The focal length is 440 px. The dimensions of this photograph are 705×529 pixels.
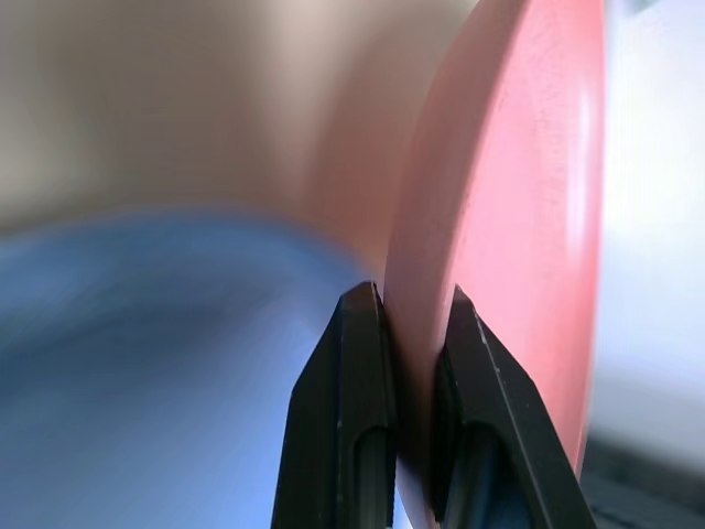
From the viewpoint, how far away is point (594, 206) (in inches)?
8.28

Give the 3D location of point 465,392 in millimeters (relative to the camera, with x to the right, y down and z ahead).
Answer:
(17, 18, 61)

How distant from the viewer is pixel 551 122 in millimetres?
166

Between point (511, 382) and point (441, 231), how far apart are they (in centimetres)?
2.5

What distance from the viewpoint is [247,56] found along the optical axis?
5.19 inches

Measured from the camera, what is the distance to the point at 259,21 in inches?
5.28

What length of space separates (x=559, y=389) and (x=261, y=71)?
0.614 ft

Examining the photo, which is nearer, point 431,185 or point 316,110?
point 431,185

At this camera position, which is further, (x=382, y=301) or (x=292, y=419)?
(x=382, y=301)

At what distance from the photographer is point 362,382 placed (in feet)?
0.204

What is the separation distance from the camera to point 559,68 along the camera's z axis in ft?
0.508

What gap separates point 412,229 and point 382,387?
2.5 cm

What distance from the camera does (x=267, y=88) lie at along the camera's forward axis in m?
0.139

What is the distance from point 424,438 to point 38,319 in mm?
81

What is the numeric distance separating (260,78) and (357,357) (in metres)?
0.106

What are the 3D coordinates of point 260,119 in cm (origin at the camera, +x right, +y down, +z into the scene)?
(-2.7, -4.6, 13.7)

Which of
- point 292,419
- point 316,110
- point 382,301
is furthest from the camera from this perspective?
point 316,110

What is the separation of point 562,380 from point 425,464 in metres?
0.167

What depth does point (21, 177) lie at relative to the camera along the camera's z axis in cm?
8.9

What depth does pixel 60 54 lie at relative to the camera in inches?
3.72

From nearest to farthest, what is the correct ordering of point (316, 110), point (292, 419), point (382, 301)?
point (292, 419), point (382, 301), point (316, 110)

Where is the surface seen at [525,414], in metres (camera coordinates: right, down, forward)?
(0.025, 0.021, 0.061)
